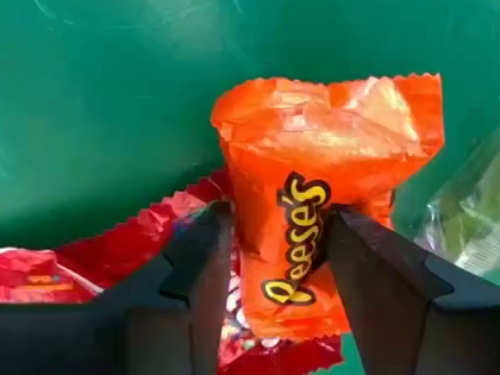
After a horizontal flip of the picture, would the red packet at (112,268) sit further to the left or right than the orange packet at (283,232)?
Right
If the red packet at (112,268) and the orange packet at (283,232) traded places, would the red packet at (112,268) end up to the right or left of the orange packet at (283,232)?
Right
